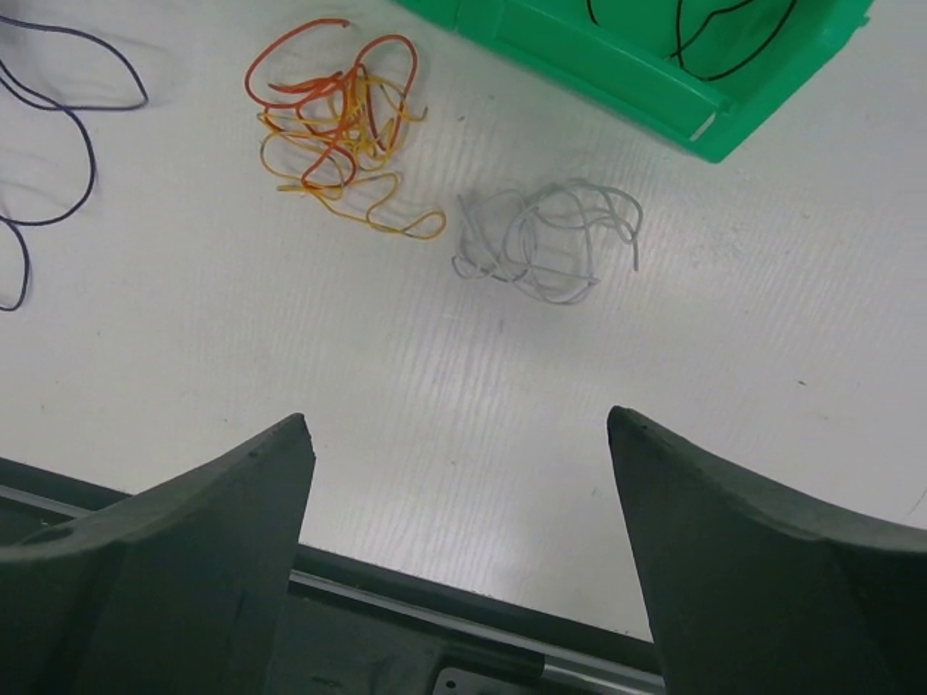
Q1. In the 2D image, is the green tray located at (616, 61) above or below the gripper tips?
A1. above

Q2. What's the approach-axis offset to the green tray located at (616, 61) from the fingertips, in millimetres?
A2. about 138 mm

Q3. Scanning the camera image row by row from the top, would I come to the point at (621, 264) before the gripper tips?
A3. yes

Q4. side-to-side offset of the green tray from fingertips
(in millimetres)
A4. right: 58 mm

